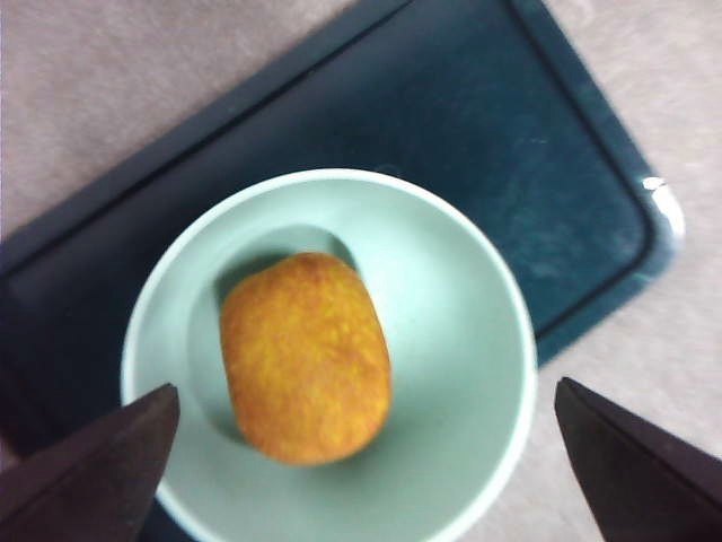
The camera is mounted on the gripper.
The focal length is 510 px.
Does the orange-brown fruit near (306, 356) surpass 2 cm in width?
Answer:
yes
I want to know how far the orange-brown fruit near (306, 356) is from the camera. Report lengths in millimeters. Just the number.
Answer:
161
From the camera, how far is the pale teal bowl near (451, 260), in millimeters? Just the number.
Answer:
178
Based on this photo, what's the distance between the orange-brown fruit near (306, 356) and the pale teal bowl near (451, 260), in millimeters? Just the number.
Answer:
60
